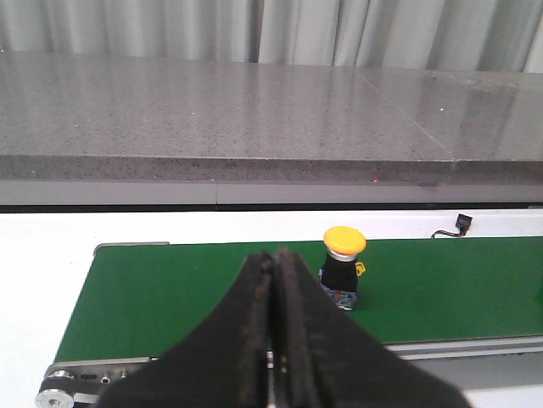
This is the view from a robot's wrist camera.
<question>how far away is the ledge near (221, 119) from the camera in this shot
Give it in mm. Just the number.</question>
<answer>754</answer>
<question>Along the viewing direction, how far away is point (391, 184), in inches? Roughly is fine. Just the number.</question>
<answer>26</answer>
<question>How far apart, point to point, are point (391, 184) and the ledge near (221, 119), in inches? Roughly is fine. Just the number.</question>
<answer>13</answer>
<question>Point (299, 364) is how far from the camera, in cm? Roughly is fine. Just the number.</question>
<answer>7</answer>
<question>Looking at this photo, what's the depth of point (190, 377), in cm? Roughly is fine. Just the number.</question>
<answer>6</answer>
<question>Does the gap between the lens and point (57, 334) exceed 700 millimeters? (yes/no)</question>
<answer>no</answer>
